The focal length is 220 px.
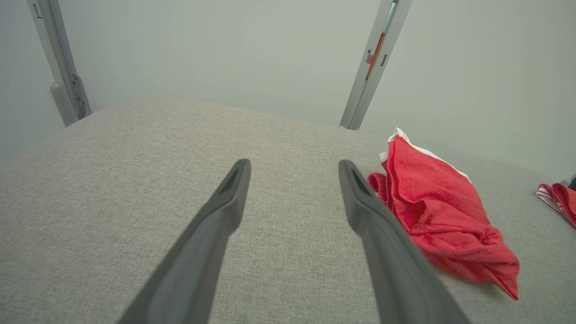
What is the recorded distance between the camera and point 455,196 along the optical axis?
241mm

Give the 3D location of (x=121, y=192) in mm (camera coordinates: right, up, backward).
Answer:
(-183, -42, -236)

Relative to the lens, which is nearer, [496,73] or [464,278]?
[464,278]

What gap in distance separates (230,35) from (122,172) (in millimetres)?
563

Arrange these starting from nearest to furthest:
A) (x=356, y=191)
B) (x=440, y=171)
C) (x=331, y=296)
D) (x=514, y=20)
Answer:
(x=356, y=191) → (x=331, y=296) → (x=440, y=171) → (x=514, y=20)

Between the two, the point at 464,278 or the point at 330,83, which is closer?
the point at 464,278

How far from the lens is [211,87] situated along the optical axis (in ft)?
2.50

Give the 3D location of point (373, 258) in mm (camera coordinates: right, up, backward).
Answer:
(27, -33, -68)

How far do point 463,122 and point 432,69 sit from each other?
24.2 centimetres

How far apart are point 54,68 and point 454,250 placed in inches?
42.01

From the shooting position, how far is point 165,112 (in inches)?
15.81

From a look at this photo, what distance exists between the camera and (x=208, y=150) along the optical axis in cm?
31.7

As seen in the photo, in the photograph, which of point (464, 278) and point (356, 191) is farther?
point (464, 278)

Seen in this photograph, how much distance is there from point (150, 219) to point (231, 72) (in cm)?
61.7

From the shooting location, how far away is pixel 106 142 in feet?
0.99

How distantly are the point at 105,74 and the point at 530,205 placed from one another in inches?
47.98

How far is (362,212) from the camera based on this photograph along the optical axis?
0.08 m

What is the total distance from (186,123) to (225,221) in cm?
33.9

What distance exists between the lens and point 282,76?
2.373 feet

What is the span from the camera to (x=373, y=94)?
73.3cm

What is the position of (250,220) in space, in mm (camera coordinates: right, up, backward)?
(-39, -71, -234)

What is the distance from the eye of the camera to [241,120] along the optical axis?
0.42 metres

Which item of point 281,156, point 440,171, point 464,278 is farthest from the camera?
point 281,156
